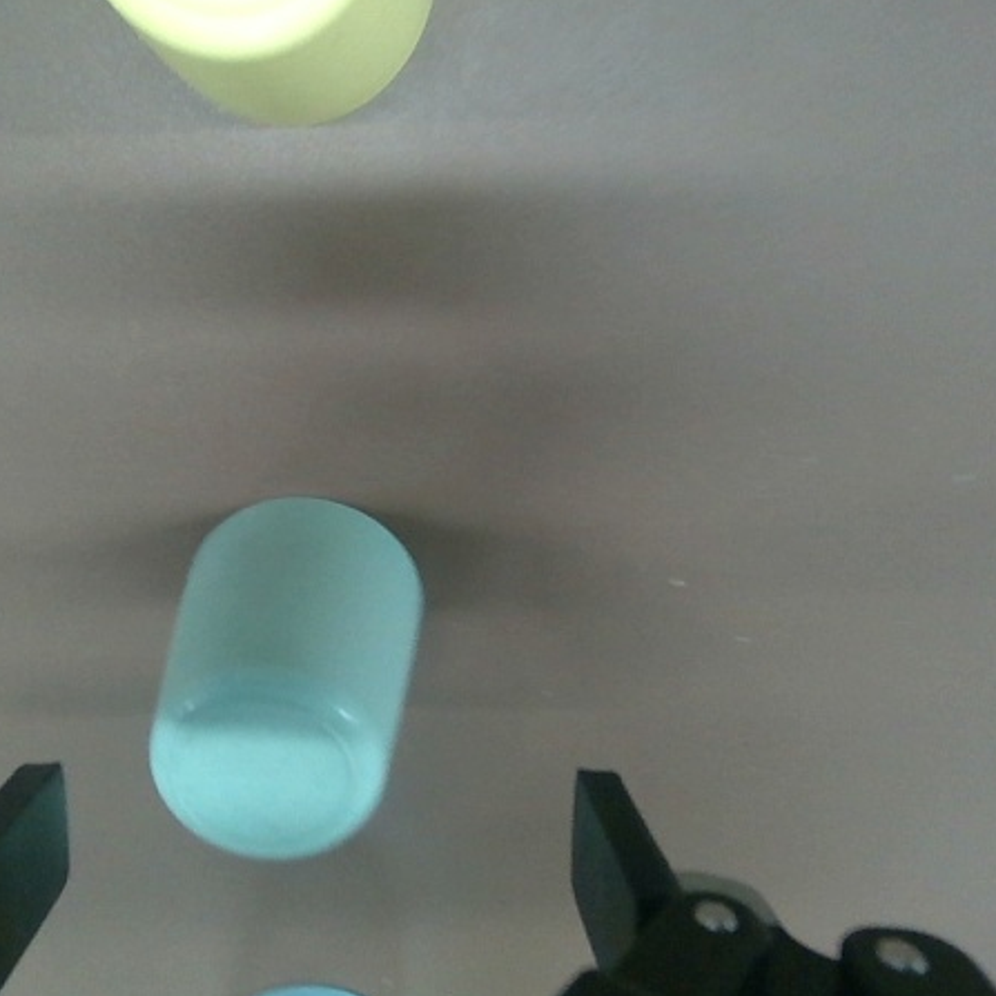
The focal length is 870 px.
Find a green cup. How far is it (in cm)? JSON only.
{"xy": [286, 685], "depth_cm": 19.5}
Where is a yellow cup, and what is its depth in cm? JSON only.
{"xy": [259, 5], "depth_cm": 14.6}
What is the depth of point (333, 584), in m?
0.23
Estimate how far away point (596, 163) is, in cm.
22.9
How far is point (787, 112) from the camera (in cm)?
22.4
